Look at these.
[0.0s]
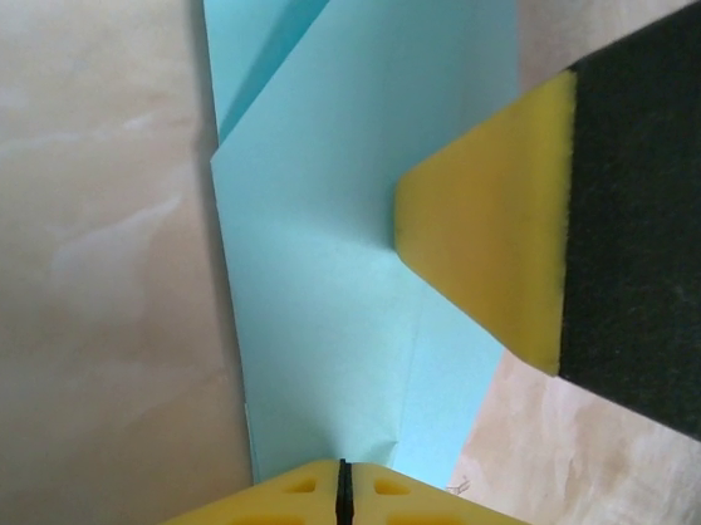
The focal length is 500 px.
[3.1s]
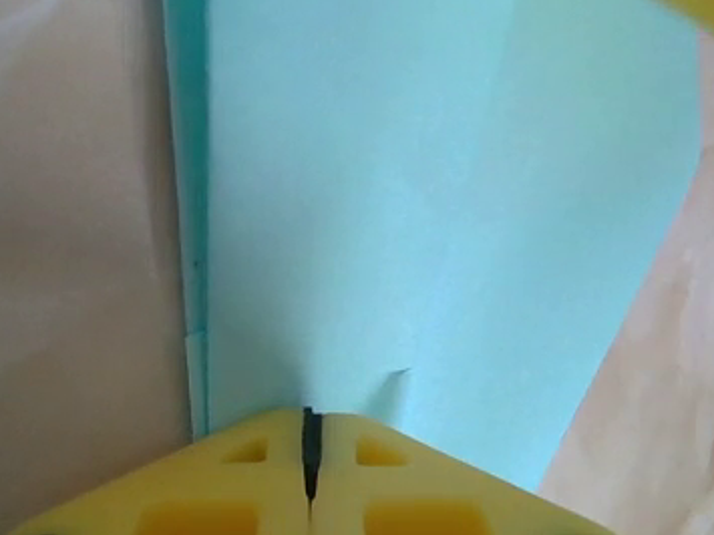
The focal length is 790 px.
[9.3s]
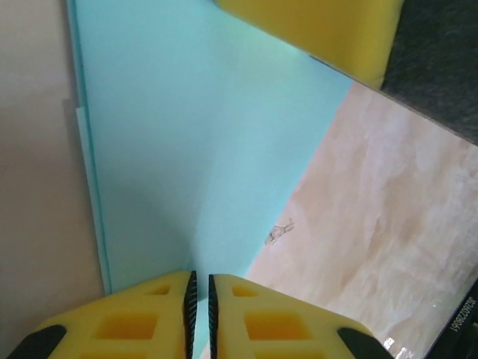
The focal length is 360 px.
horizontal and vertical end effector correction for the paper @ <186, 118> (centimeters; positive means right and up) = (-0.4, 4.4)
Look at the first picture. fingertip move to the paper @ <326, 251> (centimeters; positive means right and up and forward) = (-0.4, 3.9, 2.1)
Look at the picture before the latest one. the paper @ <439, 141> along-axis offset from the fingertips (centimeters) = 2.0
